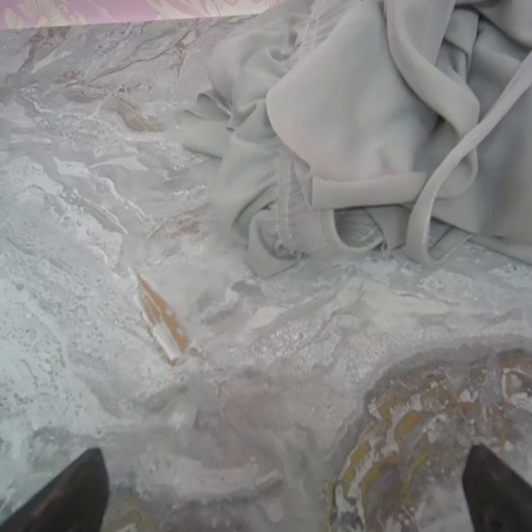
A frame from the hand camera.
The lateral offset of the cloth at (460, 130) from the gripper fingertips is 8 centimetres right.
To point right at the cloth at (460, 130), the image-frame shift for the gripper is up.
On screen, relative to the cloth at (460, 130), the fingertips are lower.
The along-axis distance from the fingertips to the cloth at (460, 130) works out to 10 centimetres.
